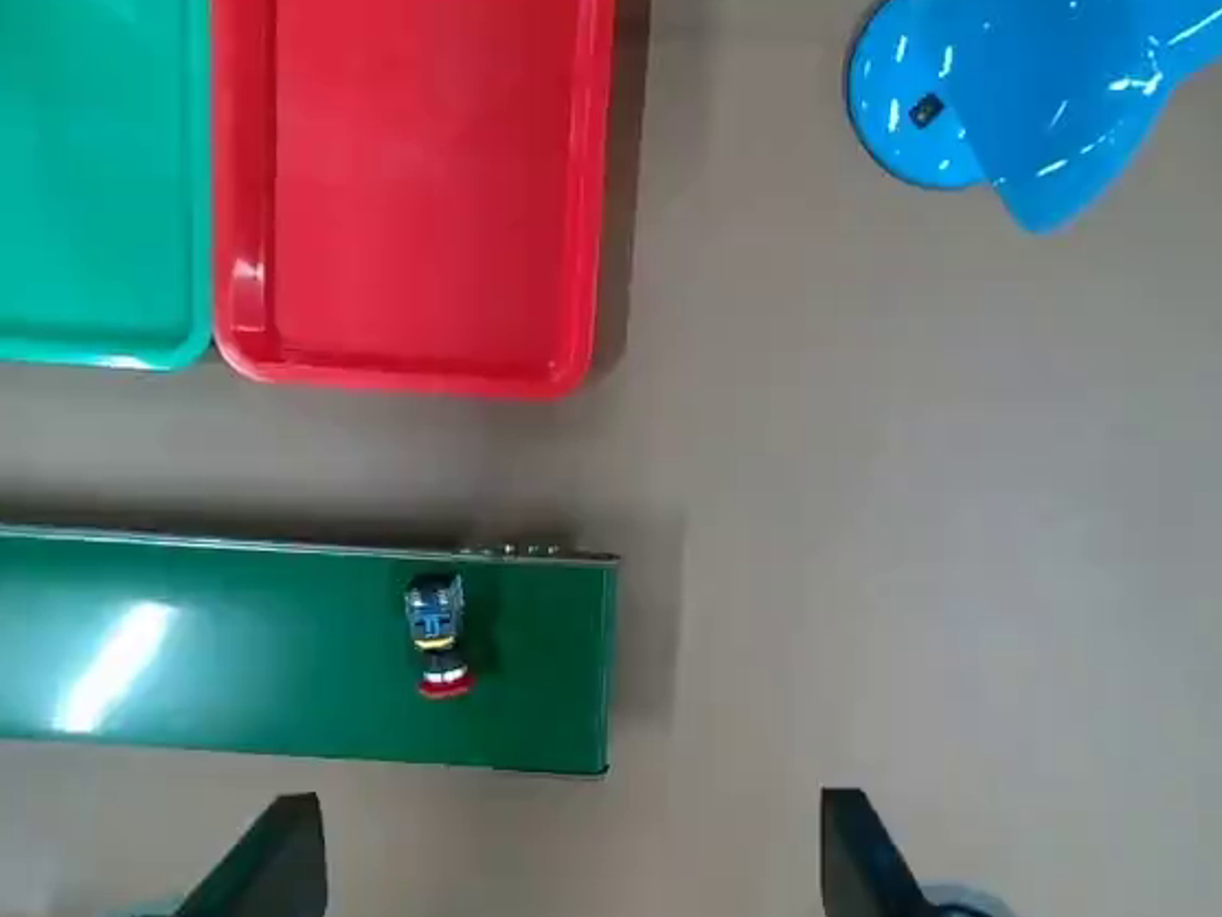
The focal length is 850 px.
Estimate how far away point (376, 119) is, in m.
0.590
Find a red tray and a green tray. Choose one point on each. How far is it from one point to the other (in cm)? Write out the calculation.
Red tray: pixel (411, 115), depth ~ 58.9 cm
Green tray: pixel (60, 635), depth ~ 58.6 cm
Difference across the image ~ 43.7 cm
Depth difference = 58.9 - 58.6 = 0.3 cm
Total distance = sqrt(difference across the image**2 + depth difference**2) = sqrt(43.7**2 + 0.3**2) = 43.7 cm
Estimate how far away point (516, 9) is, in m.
0.577
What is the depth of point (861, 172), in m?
0.597
